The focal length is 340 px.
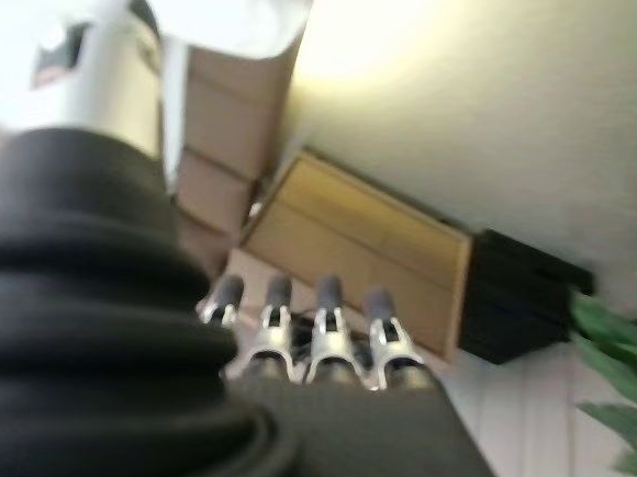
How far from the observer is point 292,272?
2.158ft

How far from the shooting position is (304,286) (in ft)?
2.158

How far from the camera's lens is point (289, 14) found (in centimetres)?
27.9

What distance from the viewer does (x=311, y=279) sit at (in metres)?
0.665
